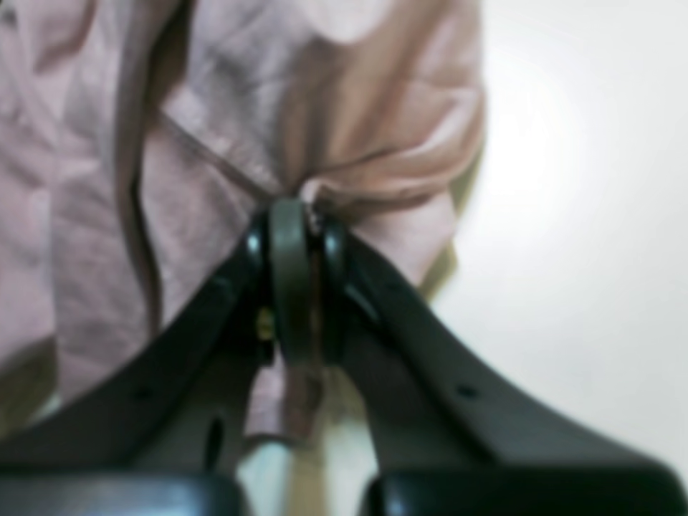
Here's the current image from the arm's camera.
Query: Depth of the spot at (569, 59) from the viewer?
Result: 13.2 centimeters
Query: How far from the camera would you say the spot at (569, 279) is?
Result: 11.9 centimeters
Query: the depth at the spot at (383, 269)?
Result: 9.0 centimeters
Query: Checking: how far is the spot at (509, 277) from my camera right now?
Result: 12.4 centimeters
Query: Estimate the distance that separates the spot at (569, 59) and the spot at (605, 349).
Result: 9.1 centimeters
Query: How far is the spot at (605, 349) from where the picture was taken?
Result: 11.2 centimeters
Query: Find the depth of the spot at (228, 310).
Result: 7.6 centimeters
